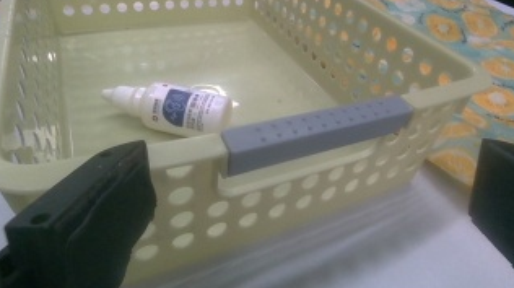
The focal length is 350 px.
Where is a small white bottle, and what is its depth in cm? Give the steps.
Location: (179, 111)
Edge pixels: (161, 129), (170, 84)
Size in pixels = √((170 - 161)² + (129 - 84)²) = 46 px
Real size ≈ 2.9 cm
Depth = focal length × real size / size in pixels = 350 × 2.9 / 46 = 22.1 cm
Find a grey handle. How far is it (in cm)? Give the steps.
Location: (267, 144)
Edge pixels: (312, 113), (322, 151)
Size in pixels = √((322 - 312)² + (151 - 113)²) = 39 px
Real size ≈ 1.4 cm
Depth = focal length × real size / size in pixels = 350 × 1.4 / 39 = 12.6 cm
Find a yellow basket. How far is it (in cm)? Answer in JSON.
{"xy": [249, 30], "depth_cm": 37.3}
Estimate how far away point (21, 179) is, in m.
0.085
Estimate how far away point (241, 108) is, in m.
0.271
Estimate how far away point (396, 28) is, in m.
0.223
